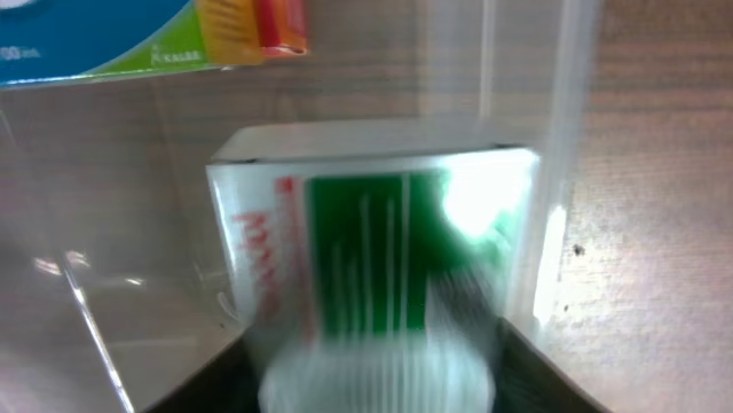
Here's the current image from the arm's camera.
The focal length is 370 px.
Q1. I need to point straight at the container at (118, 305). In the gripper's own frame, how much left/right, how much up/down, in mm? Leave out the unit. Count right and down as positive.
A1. [-128, 56]

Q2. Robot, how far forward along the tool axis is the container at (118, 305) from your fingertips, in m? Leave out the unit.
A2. 0.080

